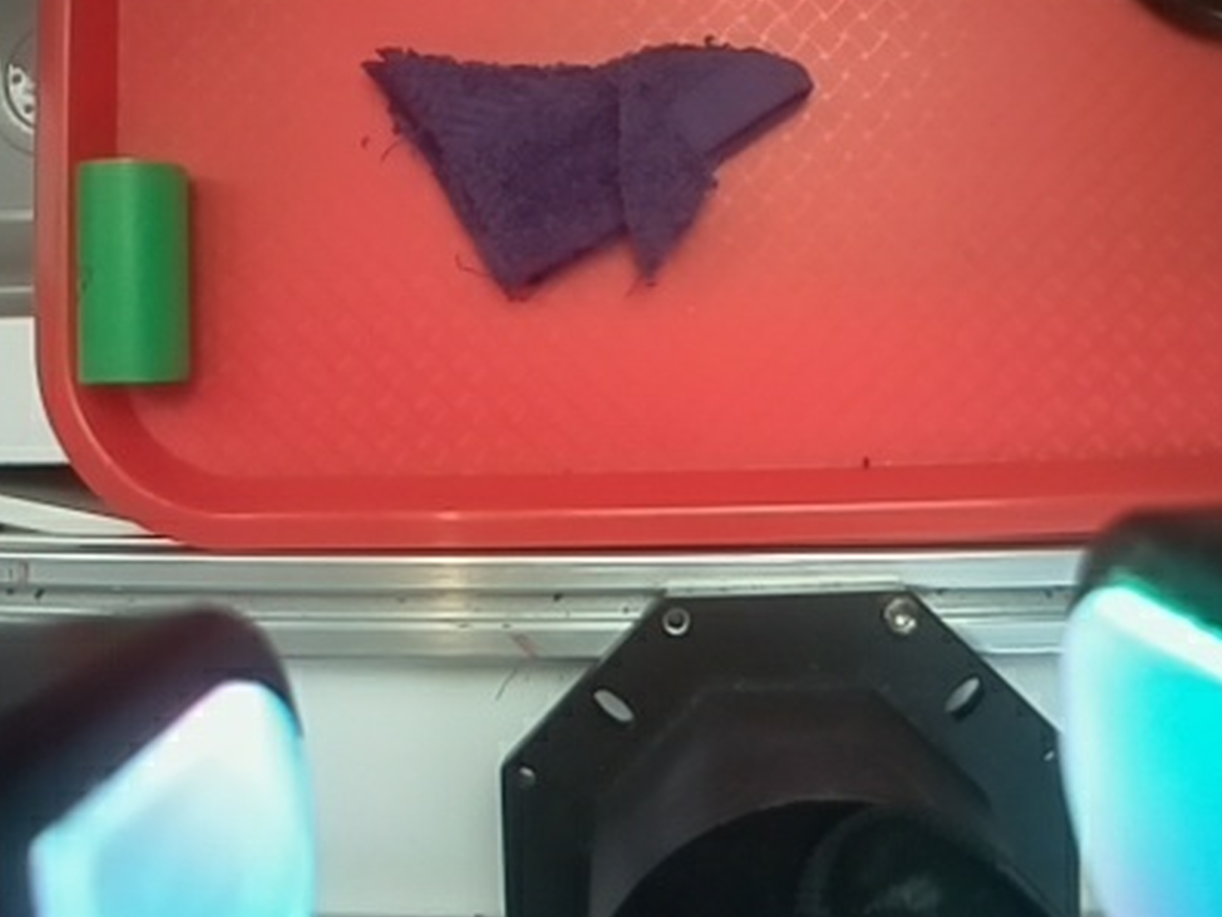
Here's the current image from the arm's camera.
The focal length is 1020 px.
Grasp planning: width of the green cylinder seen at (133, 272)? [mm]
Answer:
28 millimetres
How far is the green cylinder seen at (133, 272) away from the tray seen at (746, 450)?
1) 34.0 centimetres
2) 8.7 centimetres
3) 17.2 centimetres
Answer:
3)
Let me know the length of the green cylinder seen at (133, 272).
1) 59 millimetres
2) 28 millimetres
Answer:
1)
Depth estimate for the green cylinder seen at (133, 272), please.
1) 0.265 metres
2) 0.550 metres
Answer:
1)
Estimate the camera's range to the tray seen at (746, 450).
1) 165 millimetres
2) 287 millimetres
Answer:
2)
